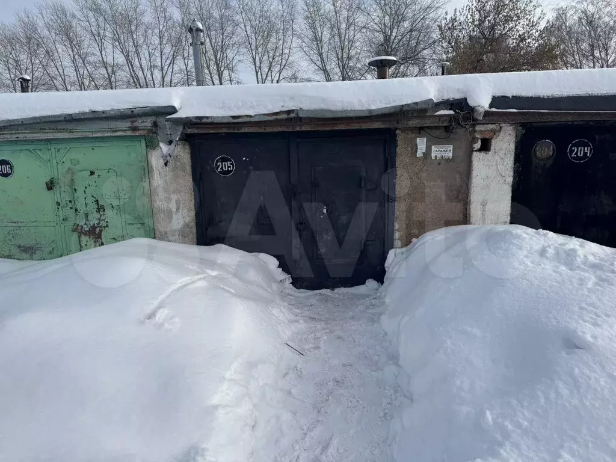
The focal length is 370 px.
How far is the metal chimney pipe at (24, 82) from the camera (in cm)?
756.6
